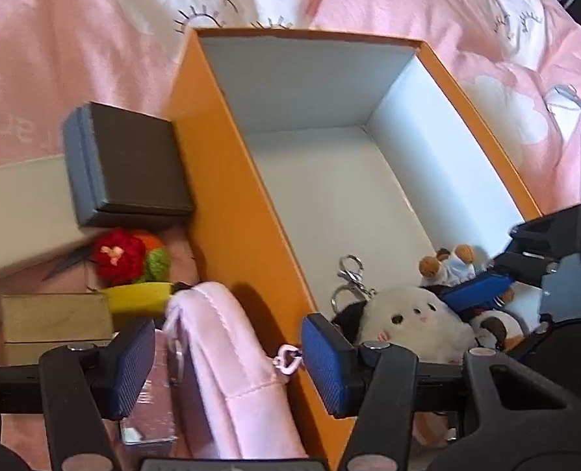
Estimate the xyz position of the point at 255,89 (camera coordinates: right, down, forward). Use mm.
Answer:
(-25, -111, 356)

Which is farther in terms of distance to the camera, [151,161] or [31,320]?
[151,161]

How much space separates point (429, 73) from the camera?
383mm

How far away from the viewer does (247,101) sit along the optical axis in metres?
0.365

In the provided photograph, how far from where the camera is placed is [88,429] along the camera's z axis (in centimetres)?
6.8

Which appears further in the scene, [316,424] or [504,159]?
[504,159]

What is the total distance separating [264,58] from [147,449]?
0.854 ft

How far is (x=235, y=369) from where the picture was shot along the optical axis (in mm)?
215

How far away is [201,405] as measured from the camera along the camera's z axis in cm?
21.9

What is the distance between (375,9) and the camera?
0.494 meters

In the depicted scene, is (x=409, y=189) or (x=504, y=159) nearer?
(x=504, y=159)

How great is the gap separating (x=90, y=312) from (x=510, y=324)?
281 millimetres

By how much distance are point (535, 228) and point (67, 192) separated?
29.2cm

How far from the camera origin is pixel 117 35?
0.357 meters

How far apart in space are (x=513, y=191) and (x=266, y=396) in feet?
0.792

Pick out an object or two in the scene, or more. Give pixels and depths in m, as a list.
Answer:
- dark grey case [125, 173]: 0.276 m
- pink pouch [223, 361]: 0.216 m
- small gold box [54, 318]: 0.221 m
- red knitted flower [119, 253]: 0.278 m

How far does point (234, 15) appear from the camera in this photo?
458 mm

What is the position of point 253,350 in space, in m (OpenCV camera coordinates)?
(-0.017, 0.053, 0.220)
